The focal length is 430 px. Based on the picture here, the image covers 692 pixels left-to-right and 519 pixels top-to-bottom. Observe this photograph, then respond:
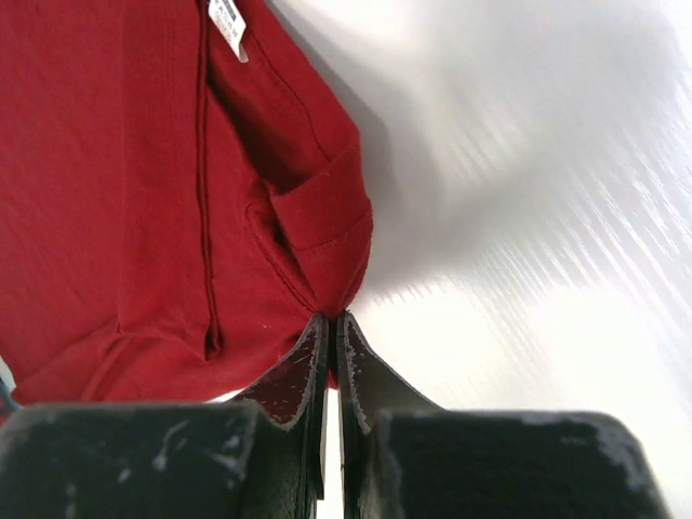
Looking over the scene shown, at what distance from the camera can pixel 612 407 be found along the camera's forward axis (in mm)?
157

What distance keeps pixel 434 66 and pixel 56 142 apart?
22.9 centimetres

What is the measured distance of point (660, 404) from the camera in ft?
0.483

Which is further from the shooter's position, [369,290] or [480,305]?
[369,290]

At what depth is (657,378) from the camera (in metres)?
0.144

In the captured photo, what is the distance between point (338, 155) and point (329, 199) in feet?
0.053

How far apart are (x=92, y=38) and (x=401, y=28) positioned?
0.527 feet

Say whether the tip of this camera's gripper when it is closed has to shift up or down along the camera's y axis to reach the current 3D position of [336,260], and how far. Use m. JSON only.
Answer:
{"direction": "up", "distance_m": 0.021}

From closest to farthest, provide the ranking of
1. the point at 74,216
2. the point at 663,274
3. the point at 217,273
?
the point at 663,274
the point at 217,273
the point at 74,216

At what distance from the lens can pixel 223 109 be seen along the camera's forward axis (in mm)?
176

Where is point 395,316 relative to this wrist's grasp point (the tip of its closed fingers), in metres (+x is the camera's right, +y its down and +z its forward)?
(0.026, 0.004, 0.045)

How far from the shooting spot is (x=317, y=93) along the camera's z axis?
0.157 meters

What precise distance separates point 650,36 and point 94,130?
0.823ft

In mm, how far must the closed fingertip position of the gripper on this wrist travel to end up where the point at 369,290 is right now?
49

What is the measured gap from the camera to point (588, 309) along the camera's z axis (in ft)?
0.486

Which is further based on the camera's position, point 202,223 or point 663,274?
point 202,223

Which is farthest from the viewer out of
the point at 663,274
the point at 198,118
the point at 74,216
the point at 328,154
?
the point at 74,216

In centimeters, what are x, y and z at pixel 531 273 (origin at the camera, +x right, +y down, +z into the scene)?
(6.8, 0.4, 15.4)

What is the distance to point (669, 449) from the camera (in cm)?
15.1

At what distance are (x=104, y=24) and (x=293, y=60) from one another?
11.1 centimetres

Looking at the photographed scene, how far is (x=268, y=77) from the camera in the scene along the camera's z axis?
0.535ft

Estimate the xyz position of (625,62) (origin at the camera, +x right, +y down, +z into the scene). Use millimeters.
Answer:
(78, -56, 117)

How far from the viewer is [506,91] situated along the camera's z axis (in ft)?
0.445

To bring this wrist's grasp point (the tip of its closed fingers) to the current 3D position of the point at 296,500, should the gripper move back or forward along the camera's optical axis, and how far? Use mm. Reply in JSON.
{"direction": "back", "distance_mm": 93}

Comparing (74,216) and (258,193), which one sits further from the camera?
(74,216)

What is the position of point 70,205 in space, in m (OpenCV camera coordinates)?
(-0.174, -0.036, 0.265)
